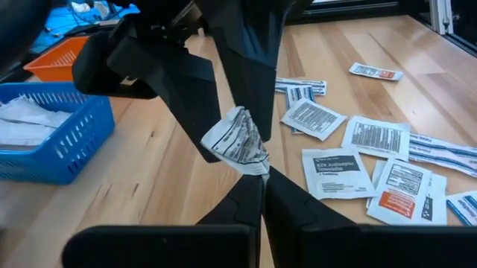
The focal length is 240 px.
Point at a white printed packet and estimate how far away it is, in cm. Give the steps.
Position in the image: (337, 177)
Opposite edges: (304, 174), (366, 173)
Span in the image = sqrt((366 - 304)**2 + (174 - 173)**2) = 62 px
Actual span ~ 5.3 cm
Depth = focal length * actual span / span in the image = 240 * 5.3 / 62 = 20.5 cm
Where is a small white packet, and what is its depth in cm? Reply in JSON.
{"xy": [371, 71], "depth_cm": 33.4}
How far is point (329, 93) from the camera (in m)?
0.309
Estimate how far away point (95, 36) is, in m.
0.146
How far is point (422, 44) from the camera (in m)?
0.383
